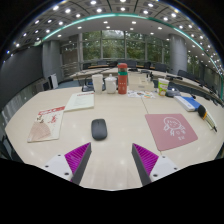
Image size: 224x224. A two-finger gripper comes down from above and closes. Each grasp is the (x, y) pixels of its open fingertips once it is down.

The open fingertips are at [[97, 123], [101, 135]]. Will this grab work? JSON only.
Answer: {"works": false, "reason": "too_narrow"}

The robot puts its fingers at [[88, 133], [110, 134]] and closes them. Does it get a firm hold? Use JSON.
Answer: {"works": true}

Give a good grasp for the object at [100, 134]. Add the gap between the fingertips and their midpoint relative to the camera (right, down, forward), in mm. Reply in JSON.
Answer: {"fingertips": [[89, 130], [109, 127]], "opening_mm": 80, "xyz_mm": [-51, 68, 336]}

